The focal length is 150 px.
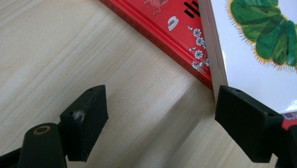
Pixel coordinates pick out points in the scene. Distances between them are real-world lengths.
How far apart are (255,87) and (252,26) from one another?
0.144 ft

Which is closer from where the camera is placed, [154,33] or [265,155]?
[265,155]

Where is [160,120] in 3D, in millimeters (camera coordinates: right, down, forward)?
(9, 27, 112)

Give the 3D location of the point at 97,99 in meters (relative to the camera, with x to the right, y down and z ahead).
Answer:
(-0.026, 0.008, 0.077)

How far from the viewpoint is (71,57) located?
0.109 m

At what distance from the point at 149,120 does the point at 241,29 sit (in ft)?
0.302

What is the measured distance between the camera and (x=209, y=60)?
114 mm

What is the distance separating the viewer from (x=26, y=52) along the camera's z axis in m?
0.104

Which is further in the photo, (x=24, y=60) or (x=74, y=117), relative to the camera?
(x=24, y=60)

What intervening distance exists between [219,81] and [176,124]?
0.044m

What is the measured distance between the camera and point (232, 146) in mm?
119

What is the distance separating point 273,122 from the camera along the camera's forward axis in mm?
62

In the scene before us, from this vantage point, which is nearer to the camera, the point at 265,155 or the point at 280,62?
the point at 265,155

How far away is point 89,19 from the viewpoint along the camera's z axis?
0.378 ft

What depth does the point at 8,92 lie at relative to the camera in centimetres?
9.8

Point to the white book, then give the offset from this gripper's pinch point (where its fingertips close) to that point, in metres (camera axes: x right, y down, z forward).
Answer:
[259,52], offset (0.069, -0.030, -0.007)

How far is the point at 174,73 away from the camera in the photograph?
0.120m
